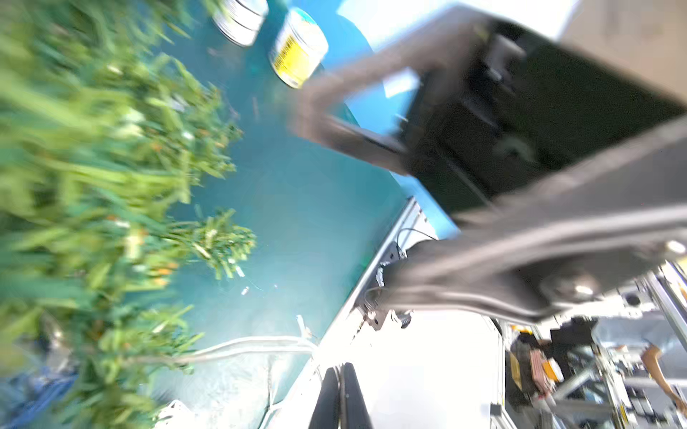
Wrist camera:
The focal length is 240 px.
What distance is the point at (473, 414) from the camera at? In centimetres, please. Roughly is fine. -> About 56 centimetres
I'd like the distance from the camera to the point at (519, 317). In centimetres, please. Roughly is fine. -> About 8 centimetres
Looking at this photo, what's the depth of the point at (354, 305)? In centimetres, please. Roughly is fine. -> About 41 centimetres
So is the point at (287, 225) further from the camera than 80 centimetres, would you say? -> Nope
